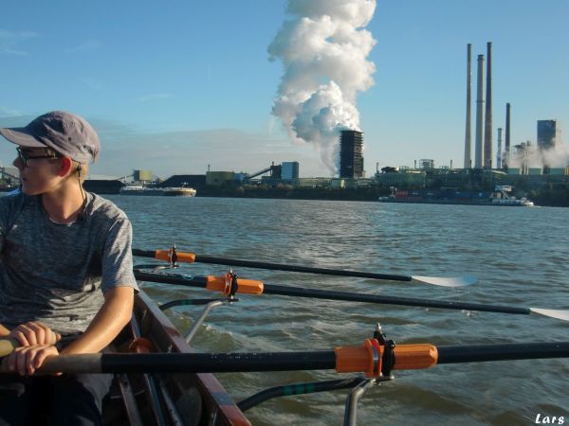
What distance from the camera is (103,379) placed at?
271cm

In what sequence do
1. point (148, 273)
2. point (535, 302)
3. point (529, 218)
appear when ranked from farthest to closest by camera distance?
point (529, 218) → point (535, 302) → point (148, 273)

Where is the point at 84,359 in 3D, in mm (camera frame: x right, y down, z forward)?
(-824, 605, 2262)

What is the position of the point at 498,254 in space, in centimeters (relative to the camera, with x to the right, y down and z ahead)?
(722, 139, 1848)

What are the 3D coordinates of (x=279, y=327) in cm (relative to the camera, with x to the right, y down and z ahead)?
(-7, 159, 760)

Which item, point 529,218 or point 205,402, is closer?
point 205,402

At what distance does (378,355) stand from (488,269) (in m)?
13.0

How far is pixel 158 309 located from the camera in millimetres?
4500

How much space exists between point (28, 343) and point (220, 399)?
37.6 inches

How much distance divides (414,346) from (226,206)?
62112mm

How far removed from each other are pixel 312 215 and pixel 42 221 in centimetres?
4541

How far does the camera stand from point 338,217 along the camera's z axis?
151 ft

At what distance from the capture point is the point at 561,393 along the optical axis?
5.54m

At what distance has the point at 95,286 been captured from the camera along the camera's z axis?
2830mm

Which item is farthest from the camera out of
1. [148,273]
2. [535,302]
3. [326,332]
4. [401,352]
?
[535,302]

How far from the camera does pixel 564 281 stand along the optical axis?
12.8 metres

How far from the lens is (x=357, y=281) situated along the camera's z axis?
1118 centimetres

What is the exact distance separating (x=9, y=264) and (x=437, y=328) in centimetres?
616

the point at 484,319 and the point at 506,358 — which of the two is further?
the point at 484,319

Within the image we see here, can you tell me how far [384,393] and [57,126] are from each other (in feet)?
13.5

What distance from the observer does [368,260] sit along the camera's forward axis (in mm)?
15891

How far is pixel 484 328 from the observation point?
773 centimetres

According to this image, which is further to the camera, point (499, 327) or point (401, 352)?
point (499, 327)
